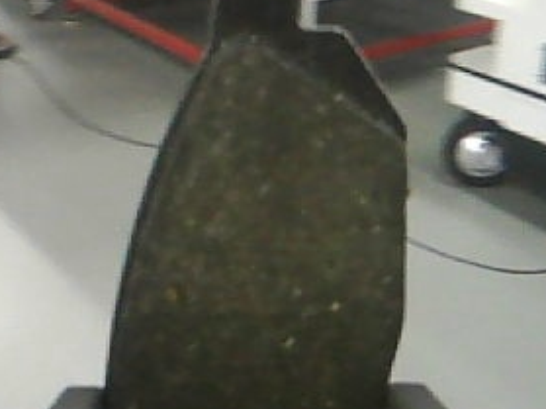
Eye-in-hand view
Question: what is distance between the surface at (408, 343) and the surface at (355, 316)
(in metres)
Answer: roughly 1.79 m

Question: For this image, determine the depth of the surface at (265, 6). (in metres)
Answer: roughly 0.16 m

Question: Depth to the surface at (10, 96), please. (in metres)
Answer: roughly 3.05 m

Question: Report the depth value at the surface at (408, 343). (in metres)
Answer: roughly 1.91 m

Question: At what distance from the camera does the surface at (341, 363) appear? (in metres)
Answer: roughly 0.16 m

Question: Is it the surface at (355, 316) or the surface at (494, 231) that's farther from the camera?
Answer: the surface at (494, 231)

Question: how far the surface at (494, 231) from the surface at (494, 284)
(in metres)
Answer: roughly 0.25 m

